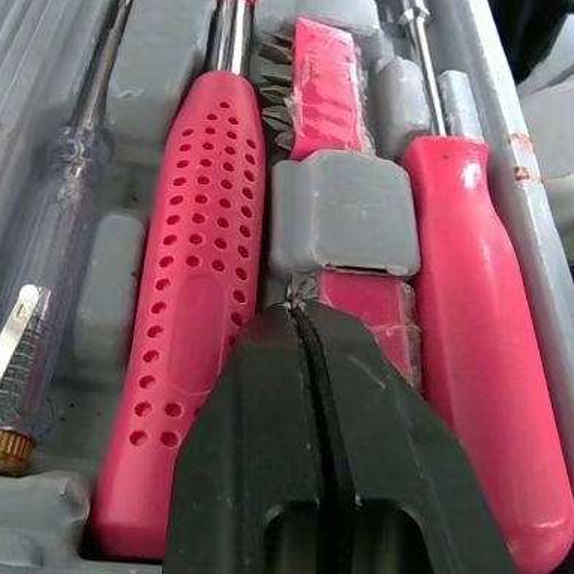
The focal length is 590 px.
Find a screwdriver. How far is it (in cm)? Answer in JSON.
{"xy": [484, 382], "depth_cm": 9.7}
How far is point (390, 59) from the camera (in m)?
0.152
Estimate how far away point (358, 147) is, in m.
0.124
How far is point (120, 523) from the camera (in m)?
0.077
